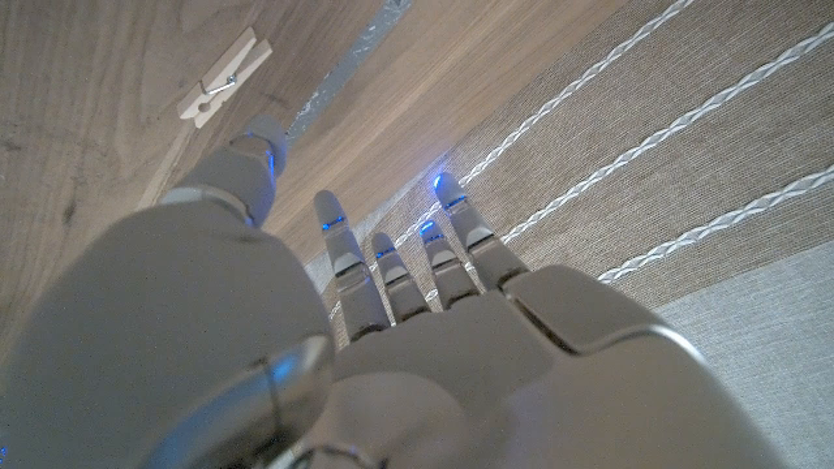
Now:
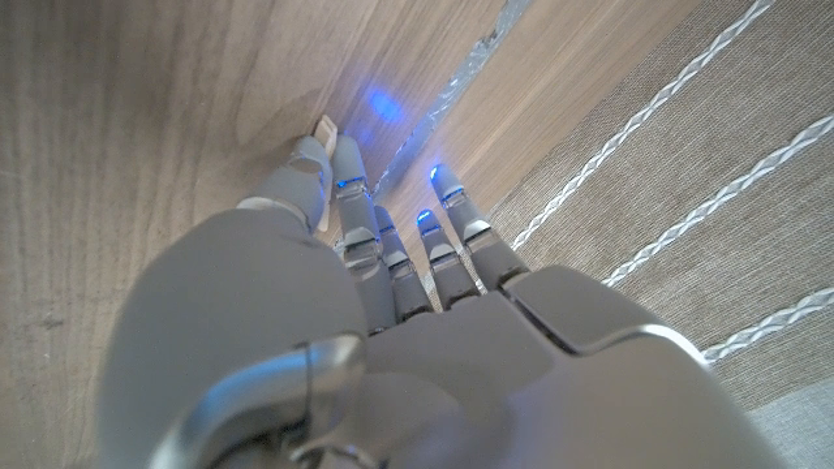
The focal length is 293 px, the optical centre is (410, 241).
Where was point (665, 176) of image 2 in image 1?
[559, 157]
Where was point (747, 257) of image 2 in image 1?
[599, 227]
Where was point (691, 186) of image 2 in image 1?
[574, 168]
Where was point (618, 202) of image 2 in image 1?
[523, 173]
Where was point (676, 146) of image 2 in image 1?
[571, 134]
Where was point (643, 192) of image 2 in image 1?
[542, 167]
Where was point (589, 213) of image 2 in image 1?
[502, 179]
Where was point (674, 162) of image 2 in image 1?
[567, 146]
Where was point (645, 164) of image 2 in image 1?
[547, 145]
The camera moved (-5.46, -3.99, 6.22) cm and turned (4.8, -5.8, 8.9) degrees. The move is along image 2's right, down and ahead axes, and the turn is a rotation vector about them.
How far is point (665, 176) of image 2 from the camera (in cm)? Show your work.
Same point in image 1: (559, 157)
Lens distortion: small
With the camera's turn undone = (559, 157) rotated by (-4.8, 5.8, -8.9) degrees = (580, 154)
Parallax in x = 580 − 665 = -85 px
Pixels from centre = 580 − 410 = 170 px
Depth = (focal length × move right − pixels from centre × move ahead) ÷ parallax = (293 × (-5.46) − 170 × 6.22) ÷ (-85) = (-1599.78 − 1057.4) ÷ (-85) = -2657.18 ÷ (-85) = 31.3 cm
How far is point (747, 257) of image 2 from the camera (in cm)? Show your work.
Same point in image 1: (599, 227)
Lens distortion: small
With the camera's turn undone = (599, 227) rotated by (-4.8, 5.8, -8.9) degrees = (640, 218)
Parallax in x = 640 − 747 = -107 px
Pixels from centre = 640 − 410 = 230 px
Depth = (focal length × move right − pixels from centre × move ahead) ÷ parallax = (293 × (-5.46) − 230 × 6.22) ÷ (-107) = (-1599.78 − 1430.6) ÷ (-107) = -3030.38 ÷ (-107) = 28.3 cm
